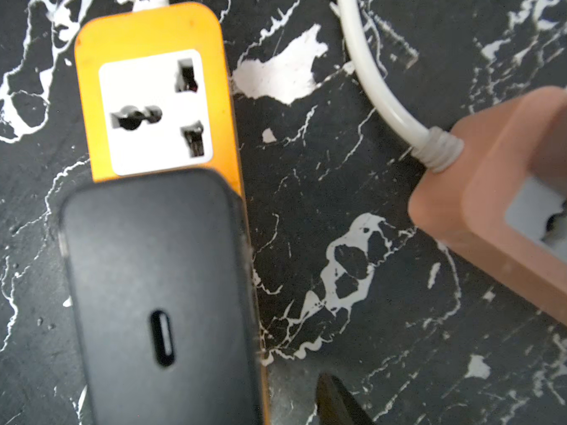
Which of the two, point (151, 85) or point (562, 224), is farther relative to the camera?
point (562, 224)

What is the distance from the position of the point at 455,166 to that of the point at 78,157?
151 mm

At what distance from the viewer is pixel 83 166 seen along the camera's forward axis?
11.4 cm

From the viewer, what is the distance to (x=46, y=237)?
112mm

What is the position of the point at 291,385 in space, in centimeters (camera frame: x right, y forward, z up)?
(0.3, 12.5, -7.3)

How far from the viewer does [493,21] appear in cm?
13.5

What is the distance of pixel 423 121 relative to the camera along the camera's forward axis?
0.132m

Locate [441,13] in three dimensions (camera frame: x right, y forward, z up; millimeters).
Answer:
(65, 133, 77)

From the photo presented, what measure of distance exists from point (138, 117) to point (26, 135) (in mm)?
71

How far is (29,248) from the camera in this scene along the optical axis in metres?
0.111

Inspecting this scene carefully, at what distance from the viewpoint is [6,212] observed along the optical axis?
110 mm

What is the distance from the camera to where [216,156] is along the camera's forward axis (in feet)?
0.274

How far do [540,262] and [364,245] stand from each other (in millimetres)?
54

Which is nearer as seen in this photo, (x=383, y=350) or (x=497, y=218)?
(x=497, y=218)

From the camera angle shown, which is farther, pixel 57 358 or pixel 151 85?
pixel 57 358

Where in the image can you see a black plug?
[160,301]

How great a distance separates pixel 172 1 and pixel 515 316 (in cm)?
19.6

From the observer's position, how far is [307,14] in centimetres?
12.6
